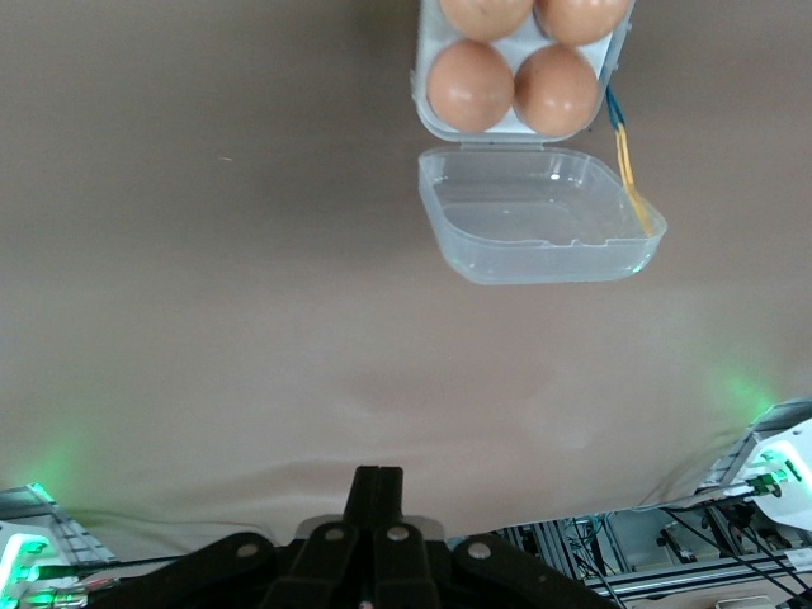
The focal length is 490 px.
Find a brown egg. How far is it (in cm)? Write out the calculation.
Location: (470, 88)
Endpoints: (426, 86), (513, 86)
Apparent span = 513 - 426 = 87 px
Real span ≈ 4.3 cm
Distance from the camera = focal length * real span / apparent span = 490 * 4.3 / 87 = 24.2 cm
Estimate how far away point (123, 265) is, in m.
0.34
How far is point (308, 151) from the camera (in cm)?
30.3
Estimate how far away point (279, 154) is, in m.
0.30
